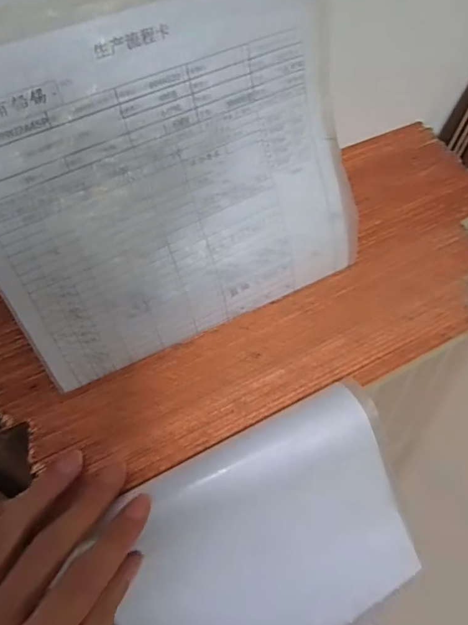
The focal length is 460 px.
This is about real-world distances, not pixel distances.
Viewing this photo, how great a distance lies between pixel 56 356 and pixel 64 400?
0.032m

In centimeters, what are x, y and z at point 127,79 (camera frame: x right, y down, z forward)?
(-5.2, -11.3, 20.7)

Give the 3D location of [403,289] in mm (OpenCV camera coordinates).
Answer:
(120, -19, 334)

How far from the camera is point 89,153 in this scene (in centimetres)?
21.6

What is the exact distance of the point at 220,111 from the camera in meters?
0.238

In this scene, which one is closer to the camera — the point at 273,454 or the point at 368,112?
the point at 273,454

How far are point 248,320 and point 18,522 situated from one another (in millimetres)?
172

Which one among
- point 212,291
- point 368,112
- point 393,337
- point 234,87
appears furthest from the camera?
point 368,112

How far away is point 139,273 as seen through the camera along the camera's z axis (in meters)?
0.258

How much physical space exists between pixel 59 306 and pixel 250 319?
0.126m

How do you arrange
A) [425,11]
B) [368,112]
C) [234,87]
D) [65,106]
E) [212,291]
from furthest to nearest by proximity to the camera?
[368,112], [425,11], [212,291], [234,87], [65,106]

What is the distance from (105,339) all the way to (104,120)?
0.126 meters

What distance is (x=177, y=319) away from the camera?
28.6cm

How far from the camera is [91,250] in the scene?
237 millimetres

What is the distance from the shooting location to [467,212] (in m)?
0.364

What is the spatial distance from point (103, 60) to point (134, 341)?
158mm

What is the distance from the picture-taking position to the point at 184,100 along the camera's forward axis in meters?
0.226

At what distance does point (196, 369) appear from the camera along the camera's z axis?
11.64 inches

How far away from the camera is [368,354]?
0.314 metres

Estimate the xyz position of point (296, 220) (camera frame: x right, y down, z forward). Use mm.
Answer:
(39, -60, 289)

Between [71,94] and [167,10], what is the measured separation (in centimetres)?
6.0

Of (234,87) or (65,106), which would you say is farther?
(234,87)

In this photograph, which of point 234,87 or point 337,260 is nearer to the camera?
point 234,87
